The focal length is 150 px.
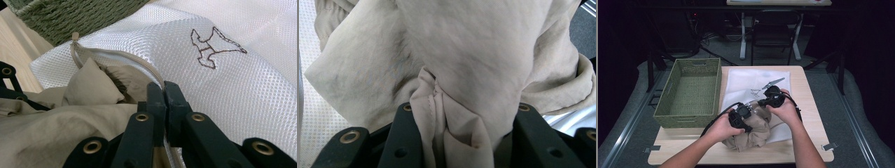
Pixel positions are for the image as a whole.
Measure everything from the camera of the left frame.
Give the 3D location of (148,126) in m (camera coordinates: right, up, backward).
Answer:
(0.000, -0.018, -0.066)

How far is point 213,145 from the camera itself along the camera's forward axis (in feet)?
0.18

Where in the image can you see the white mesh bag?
(244, 81)

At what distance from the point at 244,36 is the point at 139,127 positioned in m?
0.29

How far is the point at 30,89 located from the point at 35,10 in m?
0.15

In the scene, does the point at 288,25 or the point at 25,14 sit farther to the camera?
the point at 288,25

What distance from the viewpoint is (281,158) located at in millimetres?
51

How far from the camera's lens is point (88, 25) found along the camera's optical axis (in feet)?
0.86

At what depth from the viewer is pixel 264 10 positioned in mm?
267

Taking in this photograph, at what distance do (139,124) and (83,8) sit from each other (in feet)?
0.78

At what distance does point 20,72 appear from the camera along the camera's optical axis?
299 millimetres

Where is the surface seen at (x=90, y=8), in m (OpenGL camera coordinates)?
(-0.092, 0.122, -0.243)

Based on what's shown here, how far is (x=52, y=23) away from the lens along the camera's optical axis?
21.7cm

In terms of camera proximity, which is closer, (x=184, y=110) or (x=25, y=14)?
(x=184, y=110)

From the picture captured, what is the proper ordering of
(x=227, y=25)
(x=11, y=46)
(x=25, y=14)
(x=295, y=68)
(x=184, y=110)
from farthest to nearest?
1. (x=11, y=46)
2. (x=227, y=25)
3. (x=295, y=68)
4. (x=25, y=14)
5. (x=184, y=110)

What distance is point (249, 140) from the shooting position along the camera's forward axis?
59 mm

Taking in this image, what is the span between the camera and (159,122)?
8.0 cm

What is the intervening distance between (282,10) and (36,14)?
15.07 inches
